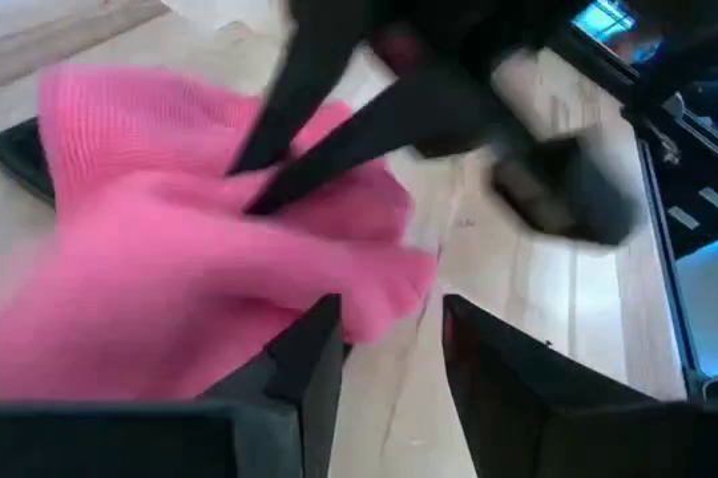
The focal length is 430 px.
Lining up with the microfiber cloth at [170, 279] — what's the left/right and up/down move for the gripper?
2.2 inches to the left / 0.4 inches up
